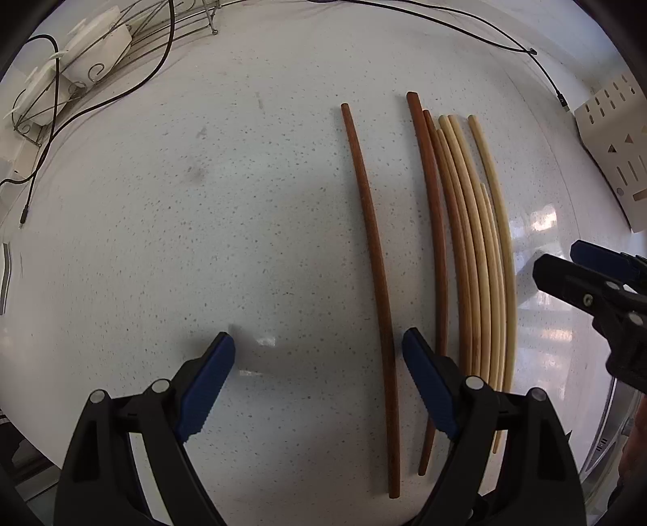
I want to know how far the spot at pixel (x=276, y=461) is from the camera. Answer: Maybe 11.5cm.
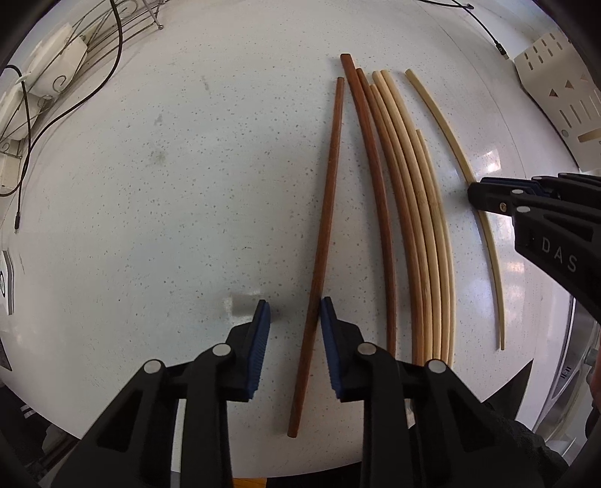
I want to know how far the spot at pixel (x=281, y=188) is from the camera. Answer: Maybe 12.9cm.
